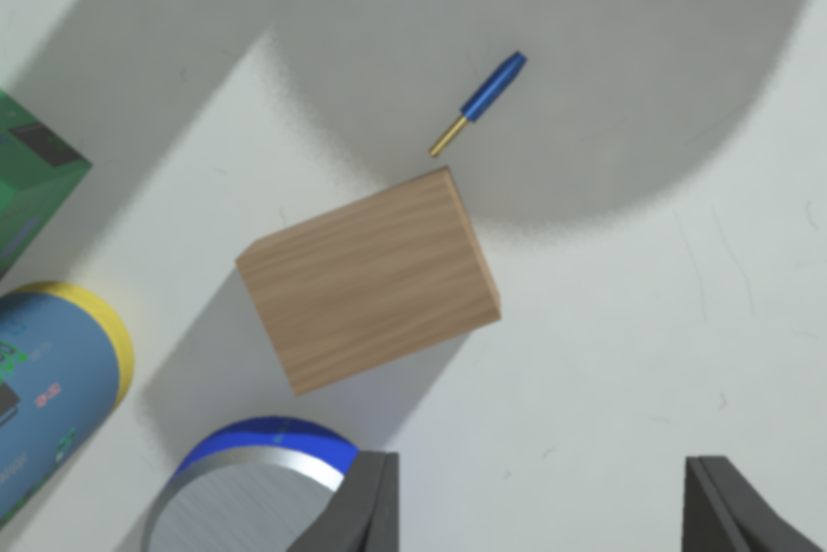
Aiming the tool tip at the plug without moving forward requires 0.8 centimetres to the left and 5.4 centimetres up.
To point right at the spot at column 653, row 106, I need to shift 5.2 centimetres to the right and 5.2 centimetres up.
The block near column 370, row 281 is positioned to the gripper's left.
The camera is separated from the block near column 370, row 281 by 31.8 centimetres.
